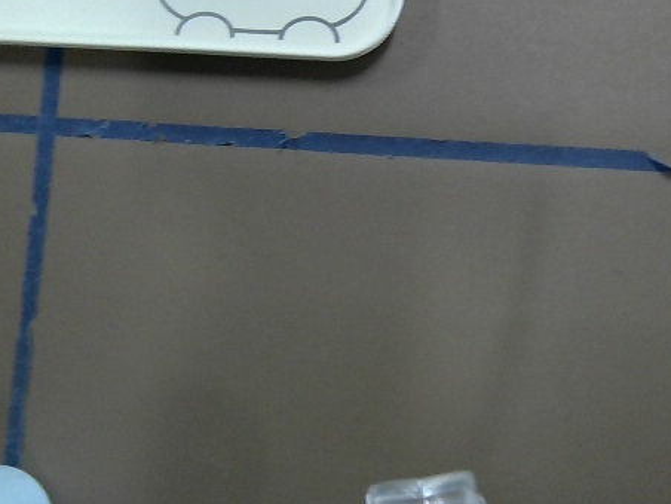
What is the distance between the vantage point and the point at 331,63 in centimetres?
34.7

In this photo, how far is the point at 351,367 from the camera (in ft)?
1.117

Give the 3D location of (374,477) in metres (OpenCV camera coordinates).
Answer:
(0.019, 0.109, 0.337)

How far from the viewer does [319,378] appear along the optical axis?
34.2 cm

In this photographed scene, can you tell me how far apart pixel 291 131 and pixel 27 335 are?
17.0cm

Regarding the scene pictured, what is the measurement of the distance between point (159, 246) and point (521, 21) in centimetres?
21.5

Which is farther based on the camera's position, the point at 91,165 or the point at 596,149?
the point at 91,165

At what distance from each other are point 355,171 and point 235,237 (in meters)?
0.069

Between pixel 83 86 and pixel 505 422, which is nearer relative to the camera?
pixel 505 422

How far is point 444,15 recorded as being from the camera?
0.340 metres

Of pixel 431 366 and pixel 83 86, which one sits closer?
pixel 431 366

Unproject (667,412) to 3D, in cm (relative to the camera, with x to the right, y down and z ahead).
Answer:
(15.7, 7.6, 32.1)

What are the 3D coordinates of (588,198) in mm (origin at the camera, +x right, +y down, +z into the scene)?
(124, -26, 329)

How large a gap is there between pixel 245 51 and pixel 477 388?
0.202 meters

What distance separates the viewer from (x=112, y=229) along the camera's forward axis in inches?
14.08

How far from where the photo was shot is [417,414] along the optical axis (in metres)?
0.336

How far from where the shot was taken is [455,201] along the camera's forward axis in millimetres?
337

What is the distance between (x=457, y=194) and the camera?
33.7 centimetres

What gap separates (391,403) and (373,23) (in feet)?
0.622

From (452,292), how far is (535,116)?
96 millimetres

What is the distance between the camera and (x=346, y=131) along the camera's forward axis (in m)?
0.345
